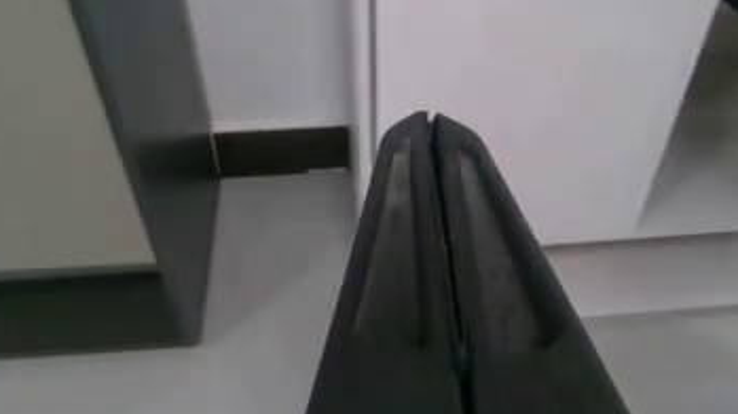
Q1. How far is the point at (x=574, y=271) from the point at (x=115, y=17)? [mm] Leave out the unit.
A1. 550

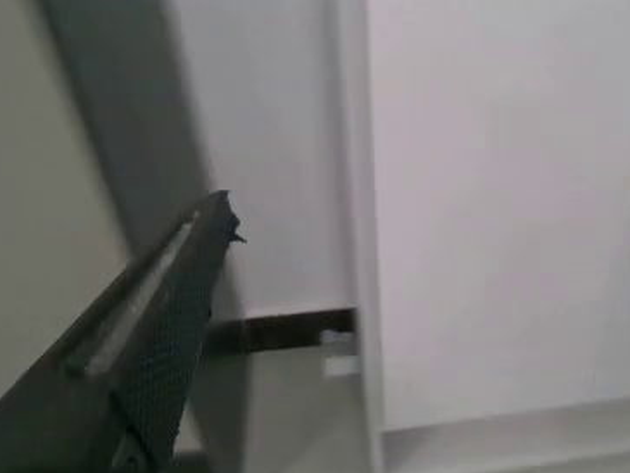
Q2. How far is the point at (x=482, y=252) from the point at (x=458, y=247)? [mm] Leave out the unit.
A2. 26

